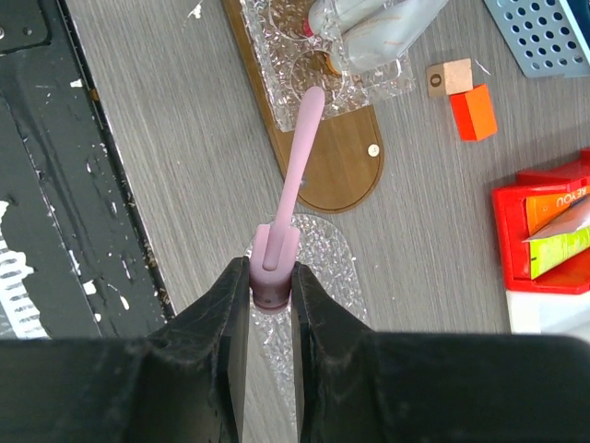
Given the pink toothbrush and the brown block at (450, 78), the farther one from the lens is the brown block.
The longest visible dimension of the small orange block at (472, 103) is 50 millimetres.
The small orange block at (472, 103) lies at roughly 392 millimetres from the camera.
